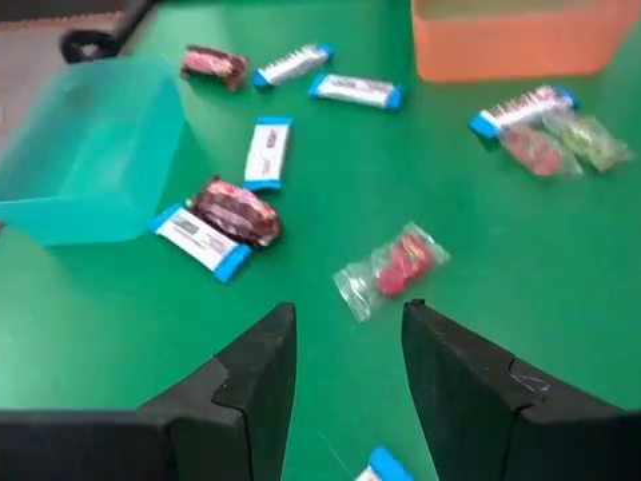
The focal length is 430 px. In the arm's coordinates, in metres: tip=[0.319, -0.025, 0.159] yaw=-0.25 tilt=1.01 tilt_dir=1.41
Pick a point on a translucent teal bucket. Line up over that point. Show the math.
Translucent teal bucket: pixel (76, 205)
Where the gripper would land: (372, 458)
Error right in the picture ≈ -0.206 m
Error up in the picture ≈ 0.169 m
Picture right, in the arm's axes = (cos(yaw), sin(yaw)) = (cos(-0.25), sin(-0.25)) = (0.969, -0.247)
Picture up, in the arm's axes = (-sin(yaw), cos(yaw)) = (0.247, 0.969)
Move = error right × picture right + error up × picture up = -0.206 × (0.969, -0.247) + 0.169 × (0.247, 0.969) = (-0.158, 0.215) m
Target = tip + move = (0.319, -0.025) + (-0.158, 0.215) = (0.161, 0.190) m
Distance to move = √((-0.158)² + 0.215²) = 0.267 m
Lined up already (within 0.02 m)? 0.267 ≥ 0.02, so no
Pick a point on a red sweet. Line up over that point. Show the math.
Red sweet: pixel (411, 259)
Where the gripper would land: (372, 458)
Error right in the picture ≈ 0.038 m
Error up in the picture ≈ 0.123 m
Picture right, in the arm's axes = (cos(yaw), sin(yaw)) = (cos(-0.25), sin(-0.25)) = (0.969, -0.247)
Picture up, in the arm's axes = (-sin(yaw), cos(yaw)) = (0.247, 0.969)
Move = error right × picture right + error up × picture up = 0.038 × (0.969, -0.247) + 0.123 × (0.247, 0.969) = (0.067, 0.110) m
Target = tip + move = (0.319, -0.025) + (0.067, 0.110) = (0.386, 0.085) m
Distance to move = √(0.067² + 0.110²) = 0.129 m
Lined up already (within 0.02 m)? 0.129 ≥ 0.02, so no
